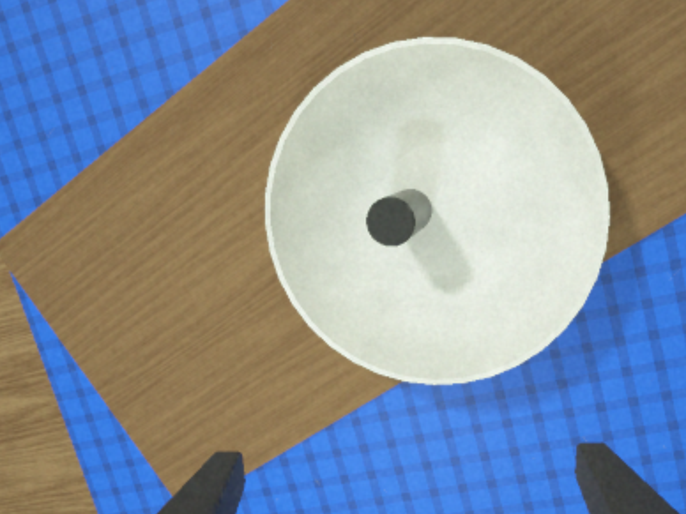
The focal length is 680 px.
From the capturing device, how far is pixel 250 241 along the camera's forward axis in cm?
44.3

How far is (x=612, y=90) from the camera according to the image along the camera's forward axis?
14.56 inches

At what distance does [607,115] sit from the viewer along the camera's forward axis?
1.222 ft

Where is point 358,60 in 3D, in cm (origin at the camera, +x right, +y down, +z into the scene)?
(0.9, -10.0, 35.3)

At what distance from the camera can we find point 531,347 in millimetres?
354

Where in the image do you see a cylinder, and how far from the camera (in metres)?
[398,216], 0.347 metres

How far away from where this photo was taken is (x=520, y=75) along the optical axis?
0.34 meters

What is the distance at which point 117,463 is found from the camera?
0.50 m

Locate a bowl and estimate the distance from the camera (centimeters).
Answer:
[481, 193], 39.4 centimeters

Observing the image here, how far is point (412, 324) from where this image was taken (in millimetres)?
402

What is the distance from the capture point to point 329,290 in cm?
40.1

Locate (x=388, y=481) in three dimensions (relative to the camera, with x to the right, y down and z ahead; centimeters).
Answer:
(3.1, 15.1, 44.9)
